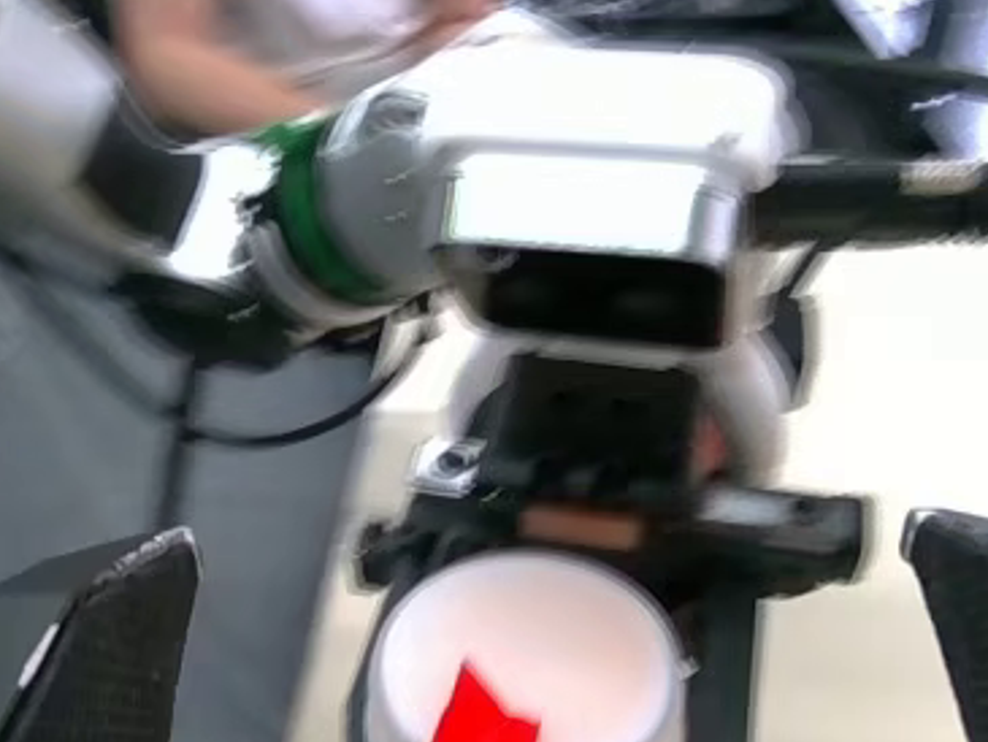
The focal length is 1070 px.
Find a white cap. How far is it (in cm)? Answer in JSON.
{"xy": [572, 651], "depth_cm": 12.8}
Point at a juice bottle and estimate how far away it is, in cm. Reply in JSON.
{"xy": [523, 718], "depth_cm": 12.0}
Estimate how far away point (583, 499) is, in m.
0.173
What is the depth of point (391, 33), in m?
1.027
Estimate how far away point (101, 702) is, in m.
0.076
